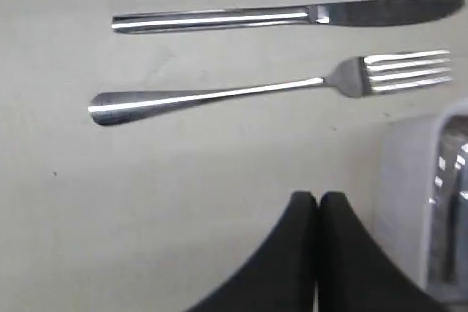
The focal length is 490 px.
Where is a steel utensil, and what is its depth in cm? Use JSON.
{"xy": [377, 74], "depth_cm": 30.5}
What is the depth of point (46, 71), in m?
0.273
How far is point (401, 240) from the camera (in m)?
0.264
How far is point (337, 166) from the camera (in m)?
0.301
